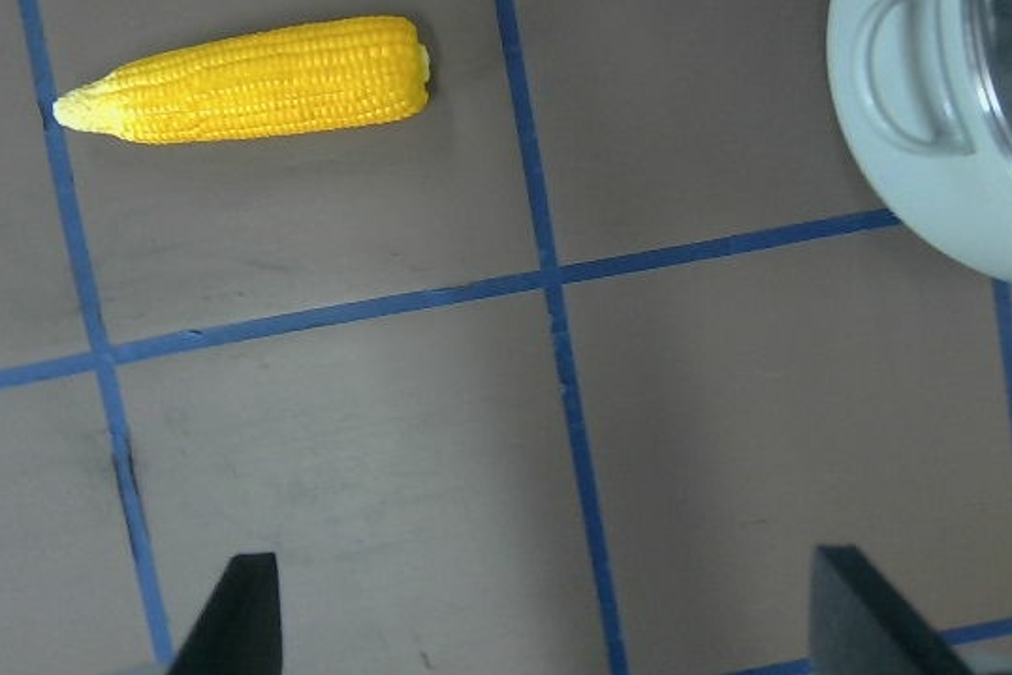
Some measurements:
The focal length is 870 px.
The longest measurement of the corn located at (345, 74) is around 18.3 cm.
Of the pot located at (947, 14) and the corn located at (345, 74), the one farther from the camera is the corn.
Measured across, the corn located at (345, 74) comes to 4.8 cm.
